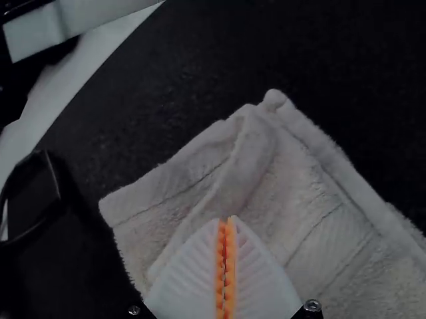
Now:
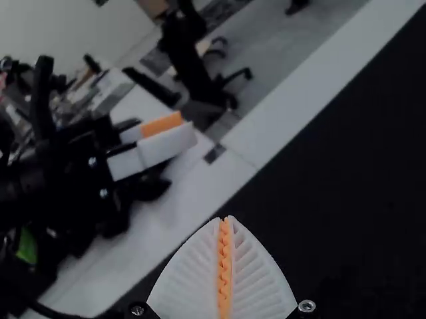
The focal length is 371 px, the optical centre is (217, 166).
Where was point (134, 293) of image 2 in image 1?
[63, 119]
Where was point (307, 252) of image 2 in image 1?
[309, 15]
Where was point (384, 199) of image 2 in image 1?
out of view
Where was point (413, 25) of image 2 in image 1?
out of view
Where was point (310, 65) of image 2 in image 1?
out of view
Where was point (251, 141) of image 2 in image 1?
out of view
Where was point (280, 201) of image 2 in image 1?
out of view
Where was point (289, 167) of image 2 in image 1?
out of view
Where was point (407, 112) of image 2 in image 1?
out of view
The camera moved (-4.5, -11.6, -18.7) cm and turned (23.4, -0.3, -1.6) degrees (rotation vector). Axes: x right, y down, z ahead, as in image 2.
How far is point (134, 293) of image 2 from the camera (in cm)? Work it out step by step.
In image 1: (63, 119)
Lens distortion: too large to triangulate
Depth by eye: about 60.2 cm
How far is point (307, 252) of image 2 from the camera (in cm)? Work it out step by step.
In image 1: (309, 15)
Lens distortion: too large to triangulate
Depth by eye: about 45.2 cm
